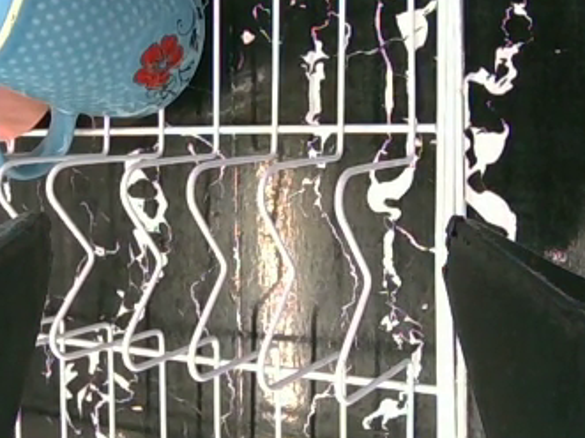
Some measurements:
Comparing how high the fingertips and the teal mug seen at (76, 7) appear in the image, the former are lower.
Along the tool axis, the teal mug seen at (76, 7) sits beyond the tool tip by 12 cm.
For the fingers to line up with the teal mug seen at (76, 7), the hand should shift 6 cm left.
